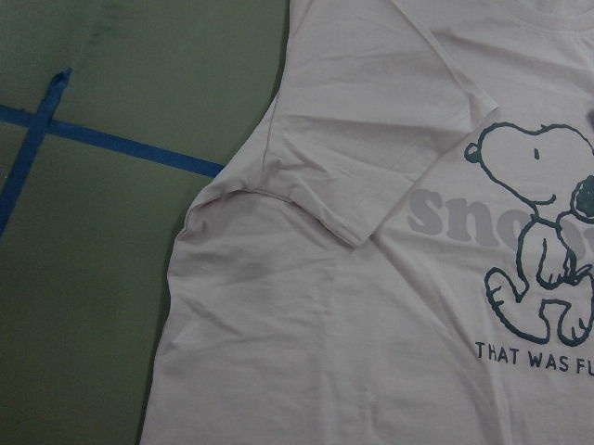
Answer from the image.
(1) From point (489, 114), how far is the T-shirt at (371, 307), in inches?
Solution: 7.0
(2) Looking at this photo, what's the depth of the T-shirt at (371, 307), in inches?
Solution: 10.9
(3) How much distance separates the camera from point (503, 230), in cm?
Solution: 30.8
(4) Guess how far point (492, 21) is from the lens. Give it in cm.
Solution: 35.4
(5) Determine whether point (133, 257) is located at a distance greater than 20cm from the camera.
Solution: Yes
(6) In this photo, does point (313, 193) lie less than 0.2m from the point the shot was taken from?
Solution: No
